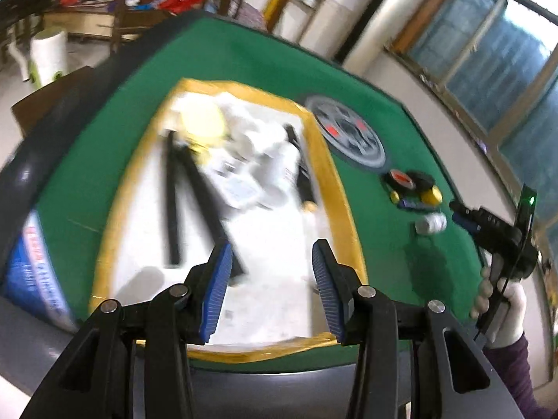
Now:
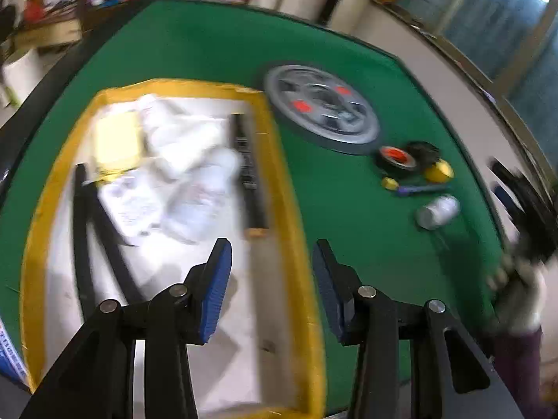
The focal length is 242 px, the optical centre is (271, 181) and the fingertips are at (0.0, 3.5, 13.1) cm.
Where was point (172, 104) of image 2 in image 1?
[245, 105]
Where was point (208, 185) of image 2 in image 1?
[276, 169]
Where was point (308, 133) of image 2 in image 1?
[337, 151]
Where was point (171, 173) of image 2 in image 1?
[245, 154]
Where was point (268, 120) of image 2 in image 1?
[316, 133]
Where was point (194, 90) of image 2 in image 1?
[262, 99]
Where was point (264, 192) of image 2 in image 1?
[314, 182]
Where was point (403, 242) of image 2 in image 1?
[405, 241]
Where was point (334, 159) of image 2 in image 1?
[355, 173]
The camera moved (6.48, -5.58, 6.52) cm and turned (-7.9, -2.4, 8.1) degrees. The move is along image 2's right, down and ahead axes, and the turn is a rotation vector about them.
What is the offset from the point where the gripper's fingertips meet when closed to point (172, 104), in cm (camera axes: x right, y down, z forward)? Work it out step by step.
Match in image 1: (245, 105)
Lens distortion: too large to triangulate
Depth ≈ 22.4 cm
Right of the camera ≈ -10.1 cm
Down from the camera ≈ -7.8 cm
From the fingertips = (right, down, depth) - fingertips = (-10.1, -7.8, 22.4) - (0.0, 3.5, 13.1) = (-10.1, -11.3, 9.3) cm
Is that point where the fingertips would close? no
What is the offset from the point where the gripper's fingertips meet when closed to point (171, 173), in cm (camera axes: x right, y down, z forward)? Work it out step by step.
Match in image 1: (245, 154)
Lens distortion: too large to triangulate
Depth ≈ 19.9 cm
Right of the camera ≈ -8.8 cm
Down from the camera ≈ -0.7 cm
From the fingertips = (right, down, depth) - fingertips = (-8.8, -0.7, 19.9) - (0.0, 3.5, 13.1) = (-8.8, -4.2, 6.8) cm
Is that point where the fingertips would close? no
